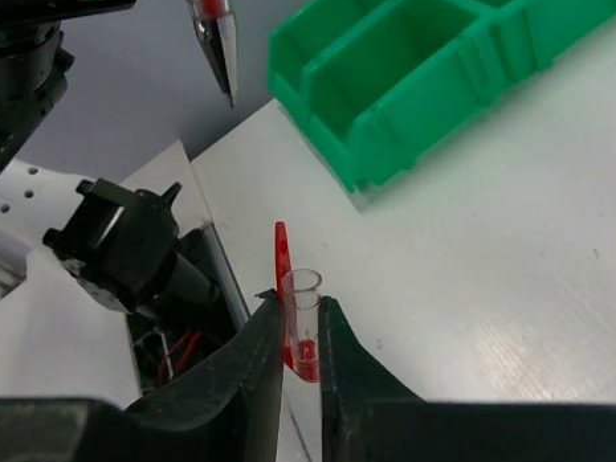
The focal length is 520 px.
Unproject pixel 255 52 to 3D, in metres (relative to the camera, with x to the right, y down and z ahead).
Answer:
(-0.067, -0.227, 0.669)

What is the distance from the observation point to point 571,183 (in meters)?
0.38

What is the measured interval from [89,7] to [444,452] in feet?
0.54

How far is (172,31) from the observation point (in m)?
0.62

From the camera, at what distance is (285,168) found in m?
0.57

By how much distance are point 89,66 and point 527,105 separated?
483 millimetres

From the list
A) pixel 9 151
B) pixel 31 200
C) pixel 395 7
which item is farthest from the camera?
pixel 395 7

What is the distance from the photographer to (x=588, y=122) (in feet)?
1.32

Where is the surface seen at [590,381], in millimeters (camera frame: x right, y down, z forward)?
(164, 88, 294)

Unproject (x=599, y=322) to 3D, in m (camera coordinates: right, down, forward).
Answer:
(0.179, 0.056, 0.311)

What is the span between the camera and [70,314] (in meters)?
0.60

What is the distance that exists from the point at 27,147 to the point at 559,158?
59.4cm

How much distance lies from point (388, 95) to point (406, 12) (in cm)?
12.9

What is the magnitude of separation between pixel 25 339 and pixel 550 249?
573 millimetres

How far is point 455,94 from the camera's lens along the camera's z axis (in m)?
0.44

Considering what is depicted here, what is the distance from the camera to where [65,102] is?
0.63 m

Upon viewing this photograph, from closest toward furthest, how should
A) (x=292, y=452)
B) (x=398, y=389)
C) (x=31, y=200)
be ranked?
(x=398, y=389) → (x=292, y=452) → (x=31, y=200)

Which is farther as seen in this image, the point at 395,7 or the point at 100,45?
the point at 100,45

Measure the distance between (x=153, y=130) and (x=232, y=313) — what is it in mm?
329

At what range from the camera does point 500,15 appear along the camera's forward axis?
40.8cm

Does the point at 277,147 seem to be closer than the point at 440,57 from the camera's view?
No

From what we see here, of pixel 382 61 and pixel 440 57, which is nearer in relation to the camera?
pixel 440 57

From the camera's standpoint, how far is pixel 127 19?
60.0cm
